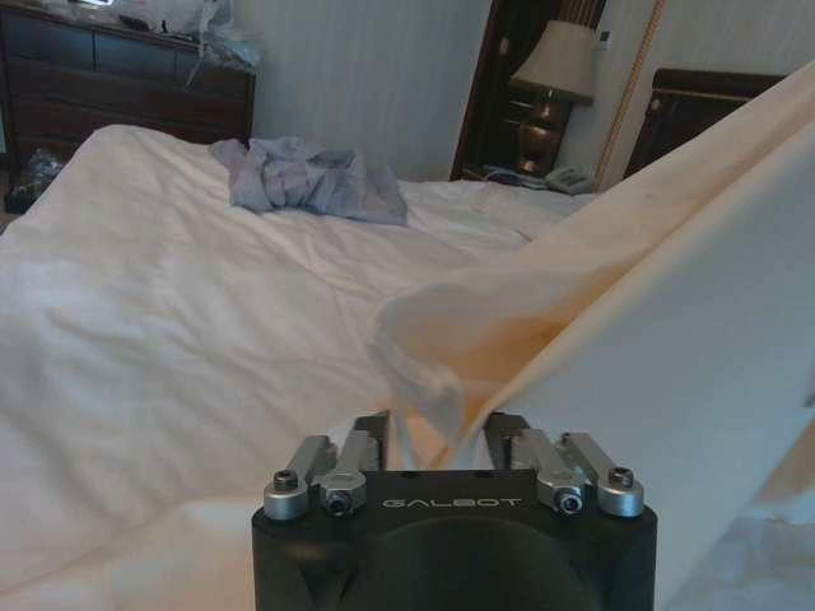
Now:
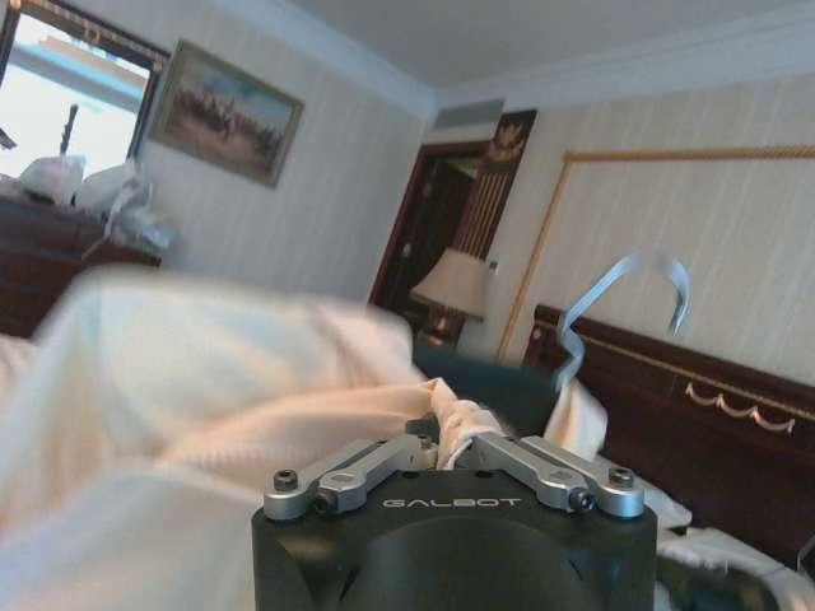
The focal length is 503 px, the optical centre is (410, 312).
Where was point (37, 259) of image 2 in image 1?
[147, 88]
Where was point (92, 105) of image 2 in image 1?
out of view
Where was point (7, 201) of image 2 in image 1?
[106, 29]
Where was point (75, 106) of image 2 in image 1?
out of view
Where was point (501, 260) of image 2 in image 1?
[615, 25]
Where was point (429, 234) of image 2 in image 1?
[529, 22]
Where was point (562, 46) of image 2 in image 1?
out of view
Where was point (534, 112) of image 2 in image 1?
out of view
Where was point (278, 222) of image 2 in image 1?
[363, 28]
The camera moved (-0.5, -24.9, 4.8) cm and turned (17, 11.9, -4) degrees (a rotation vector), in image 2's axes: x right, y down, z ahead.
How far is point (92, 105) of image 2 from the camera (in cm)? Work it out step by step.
Same point in image 1: out of view, so can't triangulate
Depth ≈ 274.8 cm
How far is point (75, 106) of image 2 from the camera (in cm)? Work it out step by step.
Same point in image 1: out of view, so can't triangulate
Depth ≈ 271.2 cm
